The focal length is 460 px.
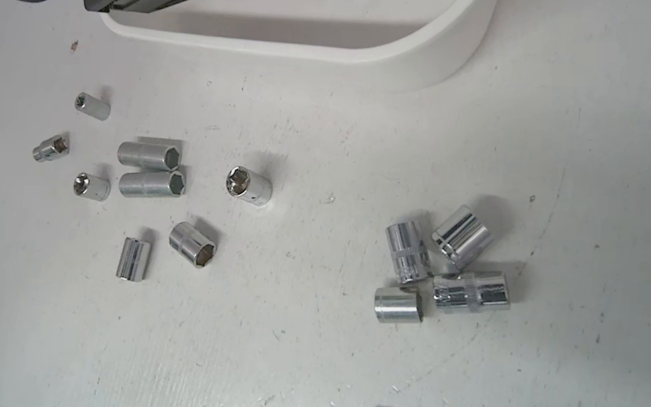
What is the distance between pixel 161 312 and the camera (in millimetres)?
272

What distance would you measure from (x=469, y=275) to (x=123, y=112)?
24.0 centimetres

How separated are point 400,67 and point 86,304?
24.5 cm

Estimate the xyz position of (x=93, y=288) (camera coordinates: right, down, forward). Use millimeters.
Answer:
(-158, 55, 293)

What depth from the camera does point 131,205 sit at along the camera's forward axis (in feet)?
0.964

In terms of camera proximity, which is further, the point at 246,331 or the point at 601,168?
the point at 246,331

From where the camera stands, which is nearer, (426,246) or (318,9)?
(426,246)

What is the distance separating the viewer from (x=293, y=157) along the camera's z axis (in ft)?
0.849

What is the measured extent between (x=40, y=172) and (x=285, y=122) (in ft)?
0.710

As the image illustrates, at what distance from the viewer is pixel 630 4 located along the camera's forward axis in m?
0.221

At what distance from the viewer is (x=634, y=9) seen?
0.722 feet

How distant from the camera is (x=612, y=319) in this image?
8.09 inches

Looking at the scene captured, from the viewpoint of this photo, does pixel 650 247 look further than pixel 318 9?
No

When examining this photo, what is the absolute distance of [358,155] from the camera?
0.810 ft

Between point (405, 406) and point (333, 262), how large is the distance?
0.065 meters

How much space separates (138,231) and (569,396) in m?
0.231

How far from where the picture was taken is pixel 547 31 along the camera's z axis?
0.229 meters

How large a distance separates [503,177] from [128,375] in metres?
0.230

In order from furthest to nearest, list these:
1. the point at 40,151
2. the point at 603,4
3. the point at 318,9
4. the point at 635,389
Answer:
1. the point at 40,151
2. the point at 318,9
3. the point at 603,4
4. the point at 635,389

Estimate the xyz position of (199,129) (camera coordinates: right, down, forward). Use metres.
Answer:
(-0.082, -0.044, 0.283)

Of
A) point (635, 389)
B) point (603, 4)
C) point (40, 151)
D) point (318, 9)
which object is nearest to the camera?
point (635, 389)

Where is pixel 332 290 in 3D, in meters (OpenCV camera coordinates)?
(0.001, 0.040, 0.240)

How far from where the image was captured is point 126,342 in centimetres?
27.7
